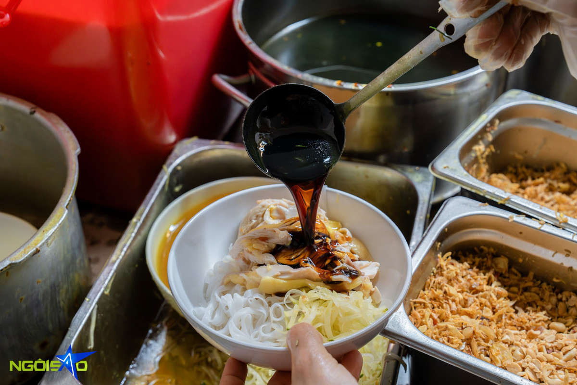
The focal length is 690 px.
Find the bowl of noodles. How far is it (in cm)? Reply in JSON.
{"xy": [287, 275], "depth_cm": 47.7}
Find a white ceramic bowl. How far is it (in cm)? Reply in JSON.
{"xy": [223, 234], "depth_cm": 55.9}
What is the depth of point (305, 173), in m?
0.498
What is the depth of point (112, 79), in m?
0.645
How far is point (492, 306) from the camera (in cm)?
57.4
